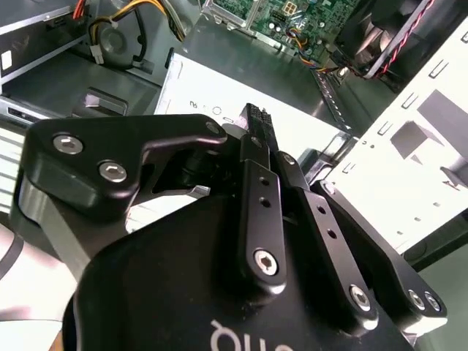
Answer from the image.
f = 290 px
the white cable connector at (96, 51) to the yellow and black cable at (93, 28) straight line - 1.0 inches
